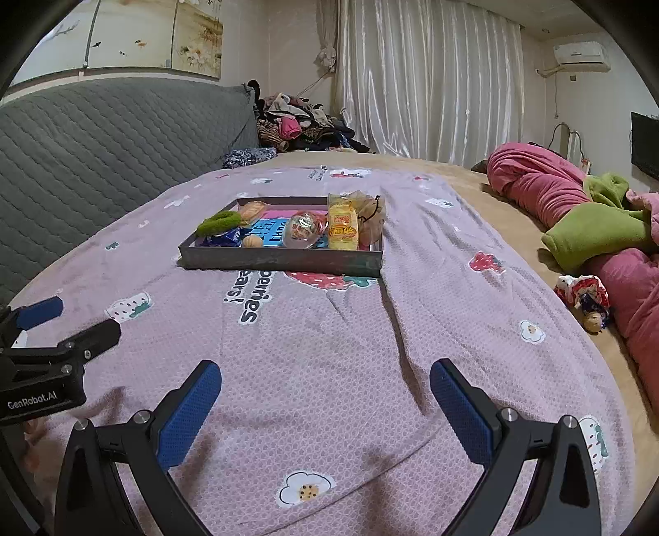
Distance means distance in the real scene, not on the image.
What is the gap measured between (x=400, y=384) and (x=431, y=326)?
75 mm

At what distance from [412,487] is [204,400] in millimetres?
128

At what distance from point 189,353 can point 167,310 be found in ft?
0.289

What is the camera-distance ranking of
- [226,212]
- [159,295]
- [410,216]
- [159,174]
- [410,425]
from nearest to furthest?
[410,425] → [159,295] → [226,212] → [410,216] → [159,174]

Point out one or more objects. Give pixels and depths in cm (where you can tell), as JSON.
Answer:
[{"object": "yellow snack packet", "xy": [343, 227], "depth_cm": 32.5}, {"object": "green fuzzy ring", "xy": [218, 223]}, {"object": "clear round ball", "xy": [304, 231]}, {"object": "dark shallow tray", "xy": [280, 260], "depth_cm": 32.7}, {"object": "small wrapped toy", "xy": [585, 295]}, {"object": "walnut", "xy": [252, 241], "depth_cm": 34.7}]

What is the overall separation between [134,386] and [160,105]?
1.130m

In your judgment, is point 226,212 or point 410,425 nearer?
point 410,425

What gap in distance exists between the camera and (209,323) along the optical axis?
238 millimetres

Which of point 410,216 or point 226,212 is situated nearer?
point 226,212

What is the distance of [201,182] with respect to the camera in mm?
767

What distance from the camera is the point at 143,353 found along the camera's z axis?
193 millimetres

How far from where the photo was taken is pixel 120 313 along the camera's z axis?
23.9cm

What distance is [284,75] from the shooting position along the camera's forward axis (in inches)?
78.06

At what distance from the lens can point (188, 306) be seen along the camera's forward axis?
26.2 cm

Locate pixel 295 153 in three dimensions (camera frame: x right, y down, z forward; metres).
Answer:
(-0.216, -0.909, 1.528)

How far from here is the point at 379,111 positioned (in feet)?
6.638

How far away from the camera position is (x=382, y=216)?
335mm

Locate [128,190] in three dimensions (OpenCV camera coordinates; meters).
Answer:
(-0.688, -0.337, 0.622)
